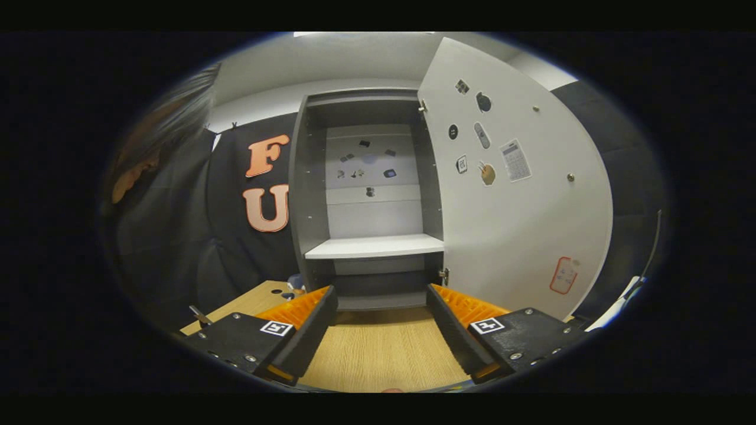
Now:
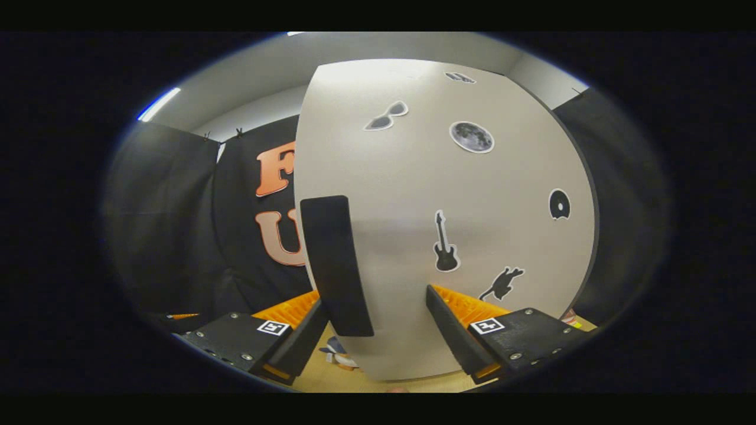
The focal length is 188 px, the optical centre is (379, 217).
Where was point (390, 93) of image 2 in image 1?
hidden
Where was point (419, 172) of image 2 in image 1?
hidden
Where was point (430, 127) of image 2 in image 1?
hidden
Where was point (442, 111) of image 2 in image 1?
hidden
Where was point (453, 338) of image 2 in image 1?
on the gripper
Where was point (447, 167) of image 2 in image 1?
hidden
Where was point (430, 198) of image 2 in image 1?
hidden
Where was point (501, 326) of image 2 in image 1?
on the gripper
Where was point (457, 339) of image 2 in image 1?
on the gripper
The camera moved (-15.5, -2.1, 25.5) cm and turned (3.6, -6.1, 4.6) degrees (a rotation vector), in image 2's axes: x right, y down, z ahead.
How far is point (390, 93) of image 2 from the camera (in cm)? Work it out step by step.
Same point in image 1: hidden, so can't triangulate
Depth by eye ~ 17.3 cm
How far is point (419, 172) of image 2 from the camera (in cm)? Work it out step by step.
Same point in image 1: hidden, so can't triangulate
Depth by eye ~ 16.4 cm
